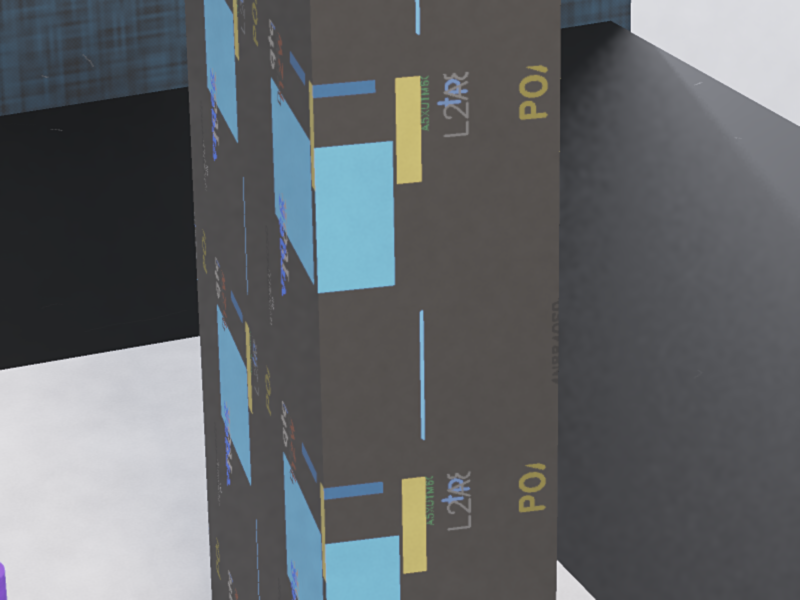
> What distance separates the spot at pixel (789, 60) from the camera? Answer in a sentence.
It's about 3222 millimetres away.
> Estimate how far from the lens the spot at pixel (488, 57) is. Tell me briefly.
656 millimetres, roughly.
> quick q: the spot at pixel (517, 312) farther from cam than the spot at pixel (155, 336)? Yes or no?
no
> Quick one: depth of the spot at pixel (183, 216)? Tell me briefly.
1221 millimetres, roughly.
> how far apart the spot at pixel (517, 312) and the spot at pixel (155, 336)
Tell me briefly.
Estimated: 440 millimetres.
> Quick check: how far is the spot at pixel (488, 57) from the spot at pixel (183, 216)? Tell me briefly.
Approximately 576 millimetres.
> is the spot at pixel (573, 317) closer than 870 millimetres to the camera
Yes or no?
no
